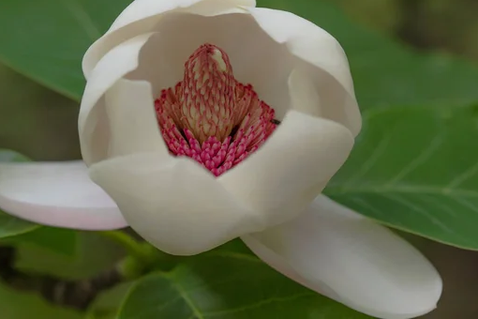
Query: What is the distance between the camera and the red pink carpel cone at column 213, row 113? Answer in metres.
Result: Approximately 0.304 metres.
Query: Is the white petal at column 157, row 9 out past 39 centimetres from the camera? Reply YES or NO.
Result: NO.
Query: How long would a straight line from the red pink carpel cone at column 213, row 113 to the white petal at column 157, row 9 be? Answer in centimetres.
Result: Approximately 4.1 centimetres.
